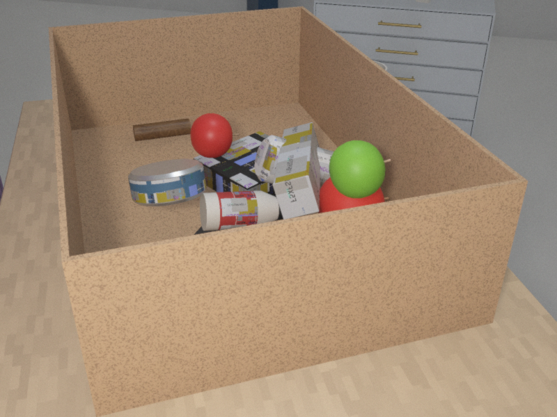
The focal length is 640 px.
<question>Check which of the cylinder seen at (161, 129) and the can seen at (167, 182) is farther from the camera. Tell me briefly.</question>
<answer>That's the cylinder.</answer>
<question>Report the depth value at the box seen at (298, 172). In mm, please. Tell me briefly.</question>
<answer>It's 693 millimeters away.</answer>
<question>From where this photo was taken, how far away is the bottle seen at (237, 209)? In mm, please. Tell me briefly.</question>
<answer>The camera is 725 millimeters from the bottle seen at (237, 209).</answer>
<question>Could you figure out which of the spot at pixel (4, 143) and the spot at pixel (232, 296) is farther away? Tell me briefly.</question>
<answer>That would be the spot at pixel (4, 143).</answer>
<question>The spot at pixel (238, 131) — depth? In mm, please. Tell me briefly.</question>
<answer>Somewhere near 1037 millimeters.</answer>
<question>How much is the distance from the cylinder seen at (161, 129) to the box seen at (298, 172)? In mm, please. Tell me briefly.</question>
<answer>My estimate is 376 millimeters.</answer>
